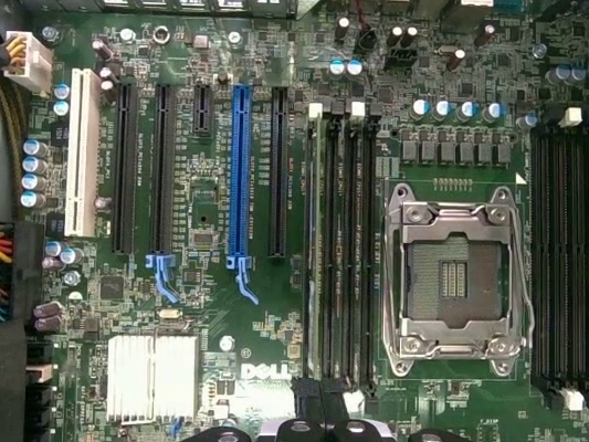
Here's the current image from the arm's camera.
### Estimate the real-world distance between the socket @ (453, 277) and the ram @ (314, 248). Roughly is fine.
0.08m

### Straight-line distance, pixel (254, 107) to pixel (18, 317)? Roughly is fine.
0.16m

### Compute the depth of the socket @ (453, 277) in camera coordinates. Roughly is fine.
0.23m

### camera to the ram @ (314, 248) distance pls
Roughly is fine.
0.23m

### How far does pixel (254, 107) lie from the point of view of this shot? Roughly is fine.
0.24m

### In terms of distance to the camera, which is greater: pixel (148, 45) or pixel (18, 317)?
Pixel (148, 45)

